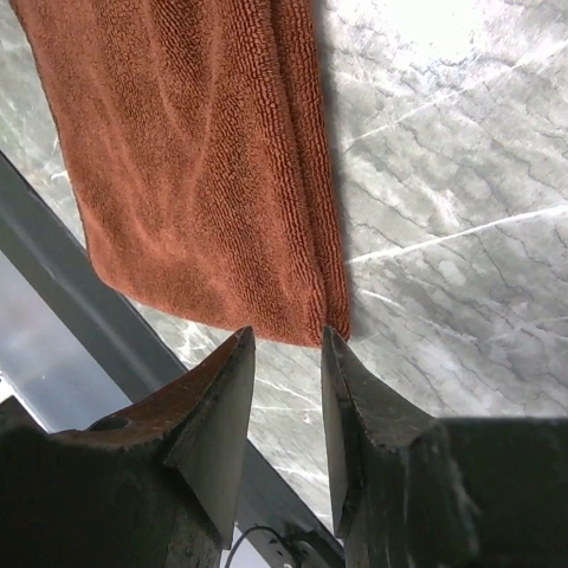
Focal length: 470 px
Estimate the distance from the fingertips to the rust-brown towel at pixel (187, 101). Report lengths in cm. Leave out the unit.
9.4
